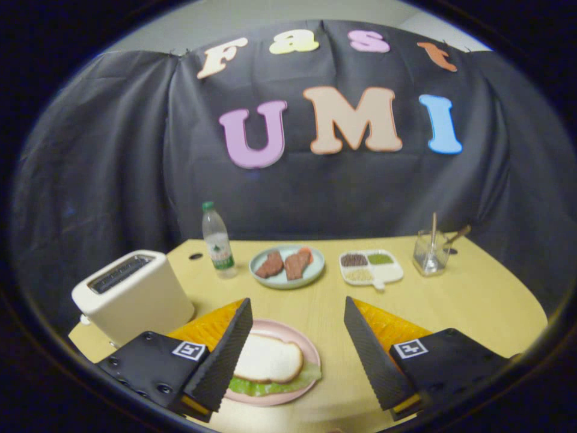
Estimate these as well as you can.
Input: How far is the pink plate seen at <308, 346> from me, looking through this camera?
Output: 24.8 centimeters
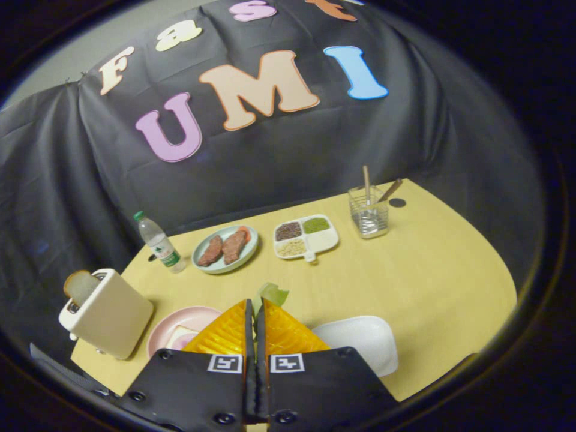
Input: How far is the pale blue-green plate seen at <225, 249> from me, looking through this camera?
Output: 53.4 centimeters
